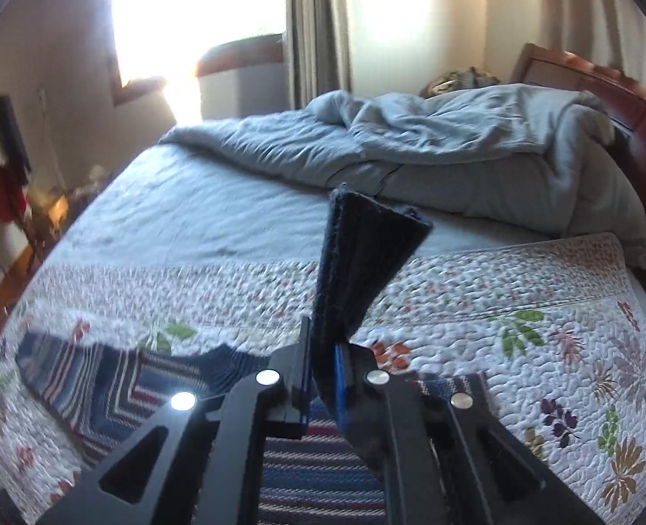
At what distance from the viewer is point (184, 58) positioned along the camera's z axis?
1.27 meters

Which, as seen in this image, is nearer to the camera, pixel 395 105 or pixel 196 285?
pixel 196 285

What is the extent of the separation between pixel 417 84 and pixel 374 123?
1.13 metres

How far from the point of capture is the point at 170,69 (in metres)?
1.30

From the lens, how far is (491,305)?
0.39 meters

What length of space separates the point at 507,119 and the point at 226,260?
77.9 centimetres

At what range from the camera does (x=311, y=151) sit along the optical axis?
2.423 ft

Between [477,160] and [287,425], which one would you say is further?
[477,160]

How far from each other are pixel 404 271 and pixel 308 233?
235 millimetres

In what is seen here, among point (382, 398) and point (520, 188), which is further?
point (520, 188)

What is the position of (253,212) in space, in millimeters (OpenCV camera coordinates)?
(-183, -130, 692)

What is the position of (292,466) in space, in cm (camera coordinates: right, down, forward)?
(-3.5, 22.9, 24.0)

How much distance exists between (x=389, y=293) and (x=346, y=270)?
0.37 meters

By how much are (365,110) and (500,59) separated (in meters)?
1.27

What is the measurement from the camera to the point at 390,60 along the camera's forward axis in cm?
130.4

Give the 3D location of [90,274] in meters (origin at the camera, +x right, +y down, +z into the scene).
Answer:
(-0.608, 0.033, 0.517)

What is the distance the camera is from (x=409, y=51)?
126.7cm

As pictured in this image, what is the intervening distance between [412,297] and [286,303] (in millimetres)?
210

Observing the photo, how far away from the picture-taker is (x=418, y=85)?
143.3 centimetres

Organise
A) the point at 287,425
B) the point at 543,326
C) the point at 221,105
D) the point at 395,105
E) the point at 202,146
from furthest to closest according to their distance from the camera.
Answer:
the point at 221,105 → the point at 202,146 → the point at 395,105 → the point at 543,326 → the point at 287,425

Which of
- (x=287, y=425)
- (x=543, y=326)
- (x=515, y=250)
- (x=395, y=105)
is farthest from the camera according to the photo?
(x=395, y=105)

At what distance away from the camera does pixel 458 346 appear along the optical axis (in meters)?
0.35

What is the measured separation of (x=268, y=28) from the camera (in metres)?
1.23
